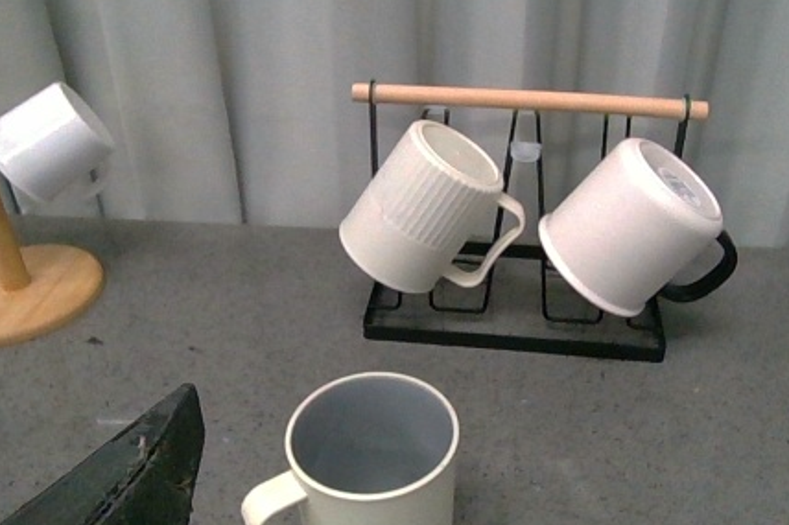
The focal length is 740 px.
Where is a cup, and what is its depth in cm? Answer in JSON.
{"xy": [373, 437], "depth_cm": 40.8}
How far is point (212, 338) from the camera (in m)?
0.562
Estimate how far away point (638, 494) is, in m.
0.435
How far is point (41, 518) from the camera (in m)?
0.072
